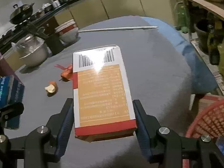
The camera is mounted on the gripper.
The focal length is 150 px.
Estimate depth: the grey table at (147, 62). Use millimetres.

384mm

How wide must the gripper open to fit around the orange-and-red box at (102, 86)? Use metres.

0.04m

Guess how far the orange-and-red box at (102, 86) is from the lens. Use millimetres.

111mm

